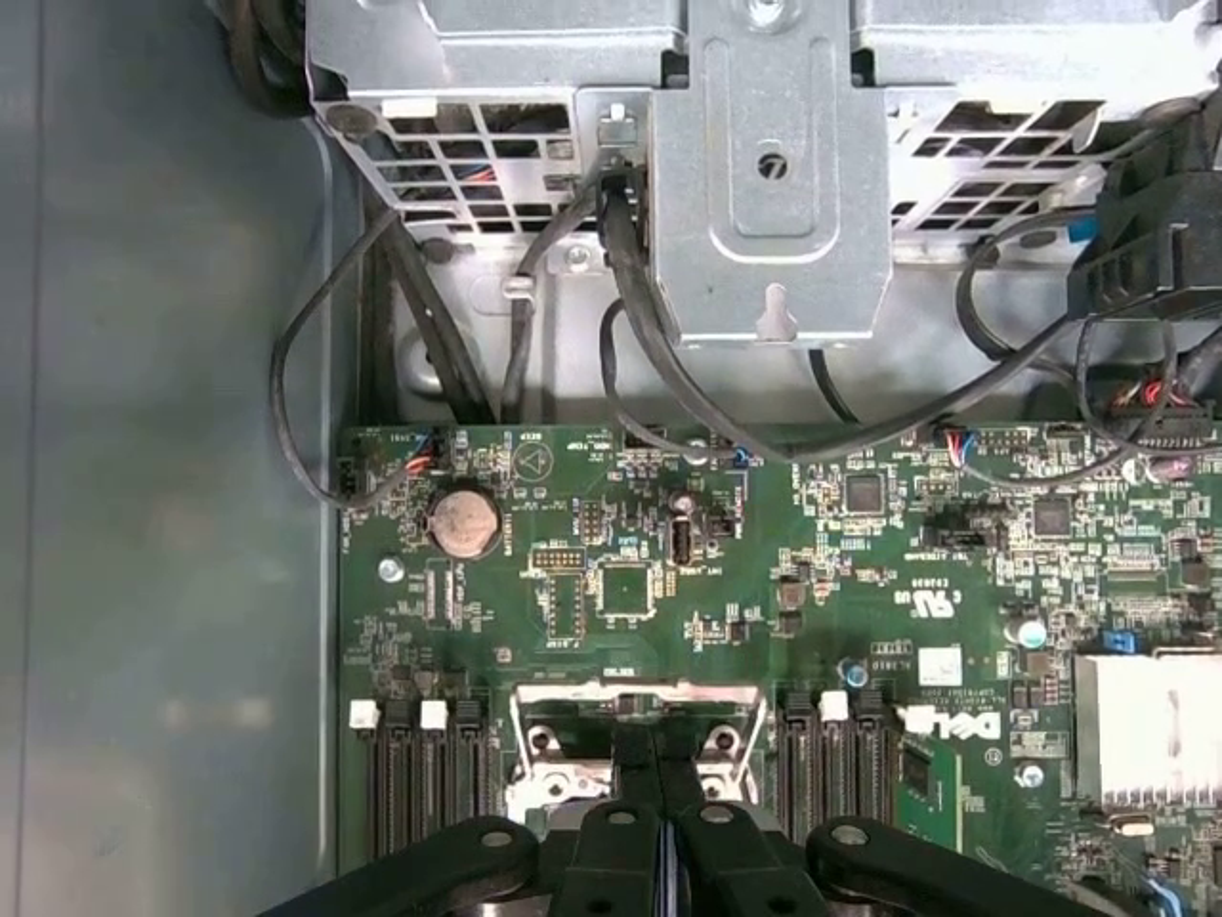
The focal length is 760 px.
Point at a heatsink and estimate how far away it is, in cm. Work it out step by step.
Pixel: (1148, 707)
Edge pixels: (1148, 658), (1148, 805)
Size in pixels = 805 - 658 = 147 px
Physical size ≈ 4.3 cm
Distance from the camera = focal length × physical size / size in pixels = 760 × 4.3 / 147 = 22.2 cm
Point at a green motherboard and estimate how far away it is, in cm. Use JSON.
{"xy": [888, 625], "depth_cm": 23.2}
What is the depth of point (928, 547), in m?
0.232
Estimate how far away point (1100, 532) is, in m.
0.232
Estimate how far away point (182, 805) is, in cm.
15.3
